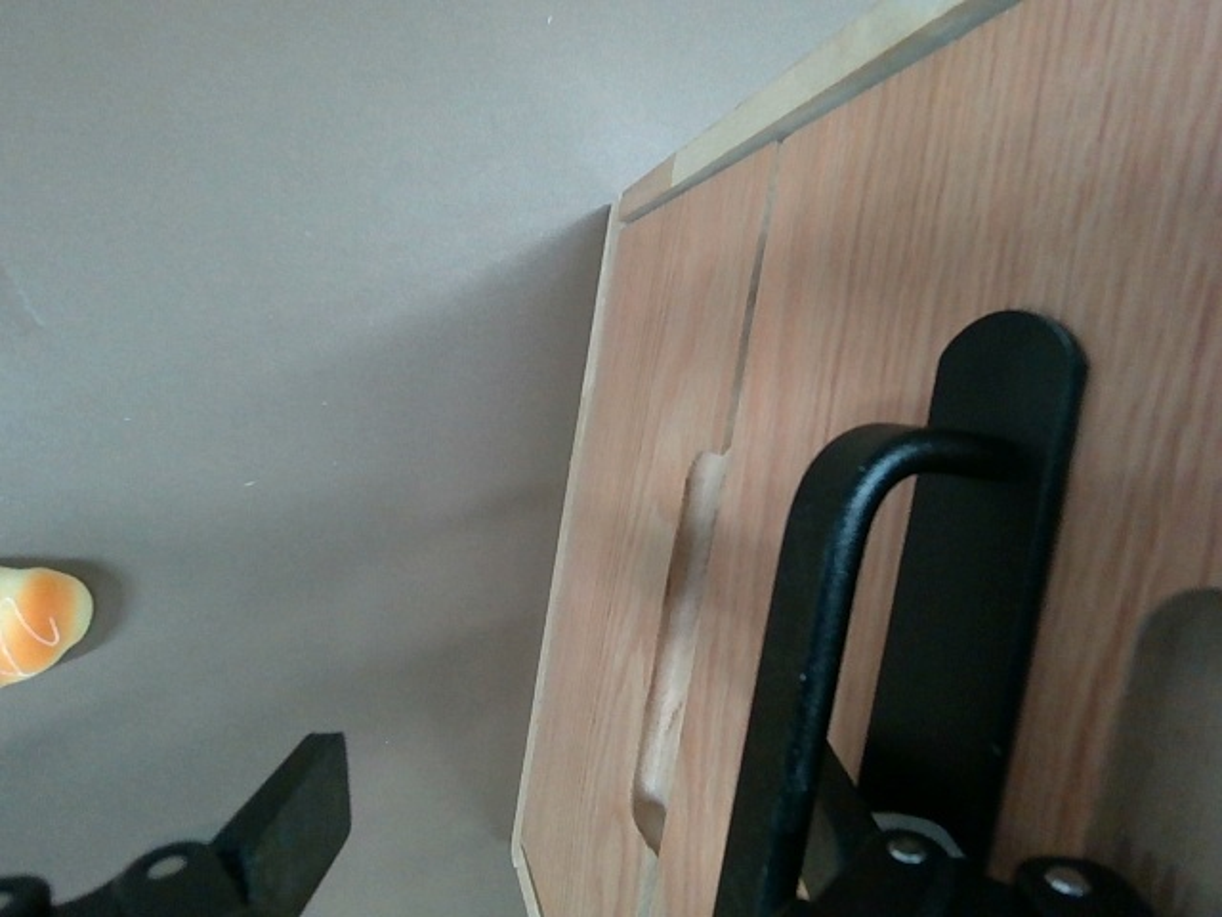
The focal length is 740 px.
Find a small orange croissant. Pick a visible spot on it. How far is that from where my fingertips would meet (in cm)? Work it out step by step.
Where the fingertips would meet: at (562, 707), depth ≈ 16.3 cm
Small orange croissant: at (37, 623), depth ≈ 28.5 cm
Forward = object depth − fingertip depth = 28.5 − 16.3 = 12.2 cm
Right of the fingertips ≈ -21.2 cm
Down from the fingertips ≈ 0.7 cm
Total distance = √(forward² + right² + down²) = √(12.2² + (-21.2)² + 0.7²) = 24.5 cm
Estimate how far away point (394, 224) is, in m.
0.326
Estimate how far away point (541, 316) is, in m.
0.351
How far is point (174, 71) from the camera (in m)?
0.295
